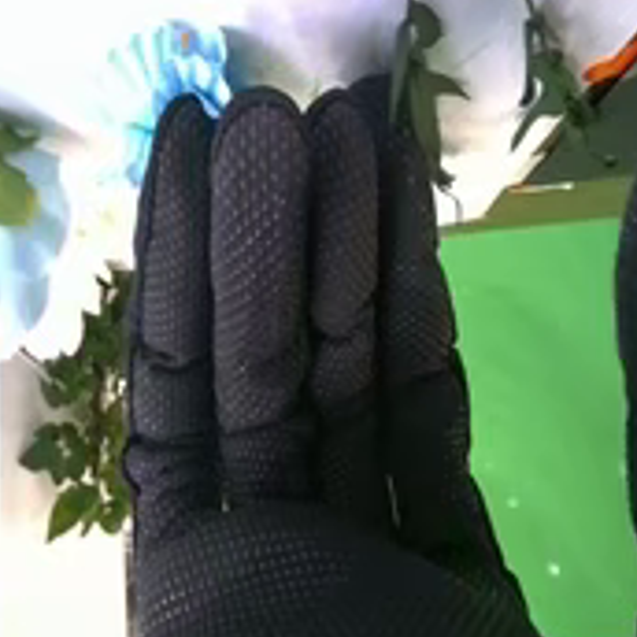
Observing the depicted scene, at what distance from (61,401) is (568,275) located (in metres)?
2.734

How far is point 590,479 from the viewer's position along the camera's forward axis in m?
1.072

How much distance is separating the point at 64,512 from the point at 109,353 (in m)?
0.627

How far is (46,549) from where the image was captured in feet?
8.907

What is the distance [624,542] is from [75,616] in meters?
3.228

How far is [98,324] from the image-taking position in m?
2.566

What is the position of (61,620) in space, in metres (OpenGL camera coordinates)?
(-1.711, -1.129, -2.826)

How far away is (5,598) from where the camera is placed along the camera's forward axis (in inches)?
96.21

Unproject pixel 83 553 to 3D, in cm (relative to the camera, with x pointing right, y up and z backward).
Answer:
(-168.0, -94.5, -302.9)

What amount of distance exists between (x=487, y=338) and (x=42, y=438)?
2622 mm

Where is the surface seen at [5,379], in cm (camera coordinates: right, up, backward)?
(-183.6, -20.1, -247.6)

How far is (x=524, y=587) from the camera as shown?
110.7 centimetres

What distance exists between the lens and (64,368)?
8.486 ft

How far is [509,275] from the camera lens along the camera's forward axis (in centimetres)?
112.4

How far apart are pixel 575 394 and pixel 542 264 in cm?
20.8

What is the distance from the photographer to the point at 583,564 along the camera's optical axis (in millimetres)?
1075

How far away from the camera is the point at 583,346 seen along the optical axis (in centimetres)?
108.0
